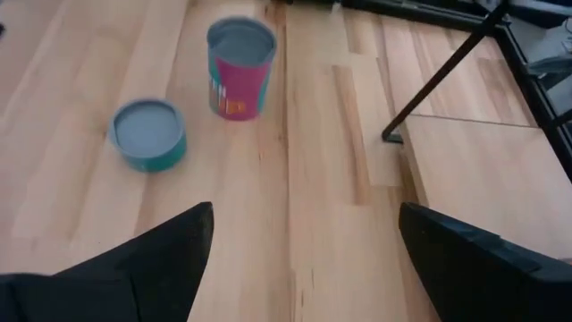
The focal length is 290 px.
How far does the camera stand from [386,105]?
0.382 m

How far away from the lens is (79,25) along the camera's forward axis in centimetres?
33.5

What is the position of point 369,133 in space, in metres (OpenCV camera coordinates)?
(0.104, -0.035, 0.355)

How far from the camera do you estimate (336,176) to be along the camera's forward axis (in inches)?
12.51

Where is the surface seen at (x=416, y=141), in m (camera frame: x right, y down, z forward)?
(0.140, -0.022, 0.305)

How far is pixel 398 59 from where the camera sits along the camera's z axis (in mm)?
431

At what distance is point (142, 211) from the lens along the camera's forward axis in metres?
0.257

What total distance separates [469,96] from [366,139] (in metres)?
0.207

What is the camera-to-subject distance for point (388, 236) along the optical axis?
298 millimetres

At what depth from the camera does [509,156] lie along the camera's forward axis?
0.326 metres

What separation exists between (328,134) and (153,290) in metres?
0.295

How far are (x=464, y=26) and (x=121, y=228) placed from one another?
1.940 feet

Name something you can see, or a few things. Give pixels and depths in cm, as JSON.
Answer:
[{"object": "flat teal can", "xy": [150, 134], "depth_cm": 26.6}]

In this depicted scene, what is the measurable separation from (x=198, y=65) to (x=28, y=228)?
0.230 m

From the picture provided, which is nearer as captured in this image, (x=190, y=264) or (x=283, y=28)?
(x=190, y=264)

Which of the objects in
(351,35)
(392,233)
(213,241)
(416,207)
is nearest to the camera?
(416,207)

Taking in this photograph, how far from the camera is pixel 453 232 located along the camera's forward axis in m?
0.084
